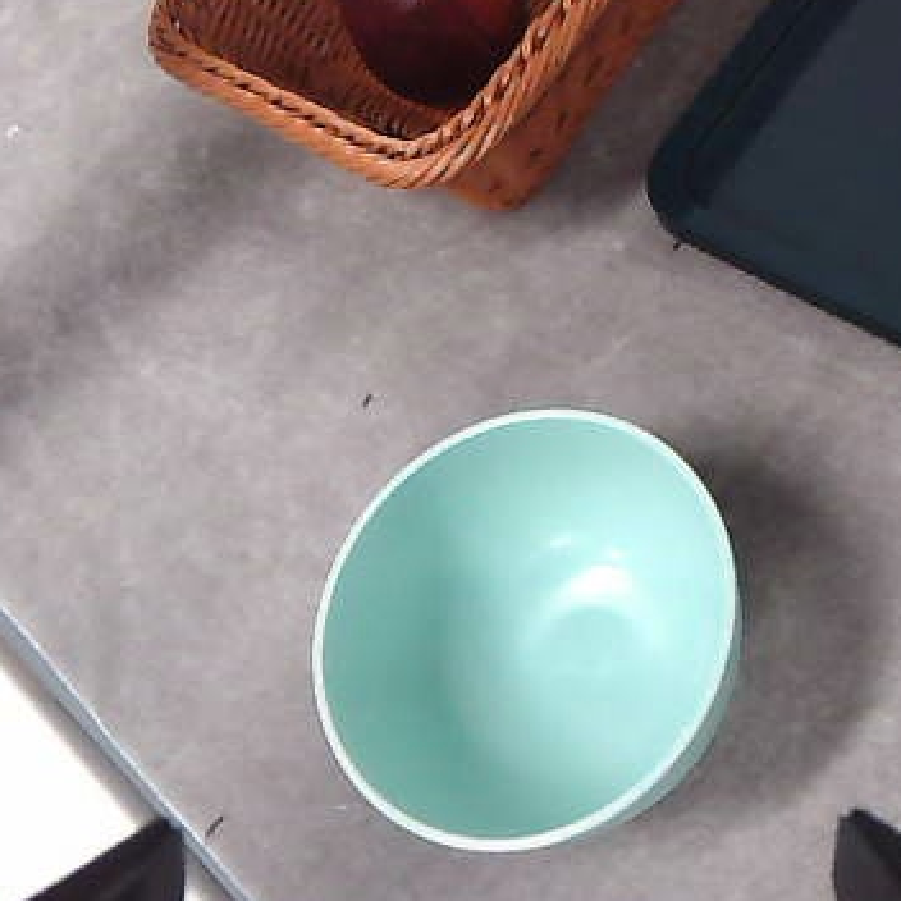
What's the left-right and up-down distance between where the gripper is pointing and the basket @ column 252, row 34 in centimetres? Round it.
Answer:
10 cm to the left; 11 cm up.
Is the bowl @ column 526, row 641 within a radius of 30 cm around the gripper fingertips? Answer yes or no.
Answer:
Yes.
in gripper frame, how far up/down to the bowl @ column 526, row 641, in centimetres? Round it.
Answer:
7 cm down.
